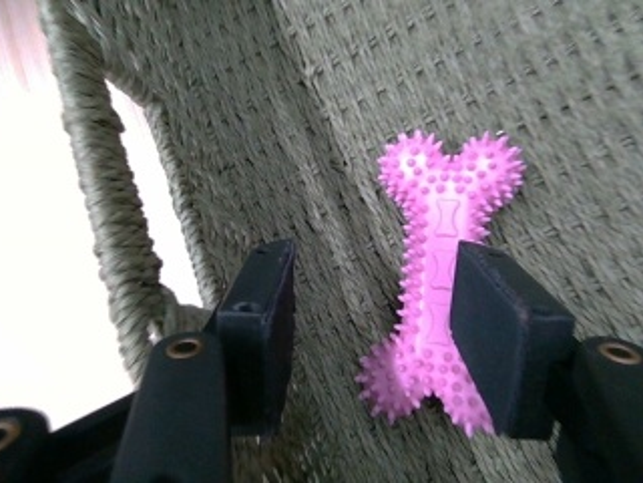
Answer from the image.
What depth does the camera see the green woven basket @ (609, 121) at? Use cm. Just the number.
19.2
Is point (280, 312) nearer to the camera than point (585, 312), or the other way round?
point (280, 312)
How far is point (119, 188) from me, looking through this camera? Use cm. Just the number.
10.9
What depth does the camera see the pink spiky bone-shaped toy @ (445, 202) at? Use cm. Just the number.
17.2
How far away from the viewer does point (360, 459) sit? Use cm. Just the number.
18.8
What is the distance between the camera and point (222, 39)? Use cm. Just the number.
24.3
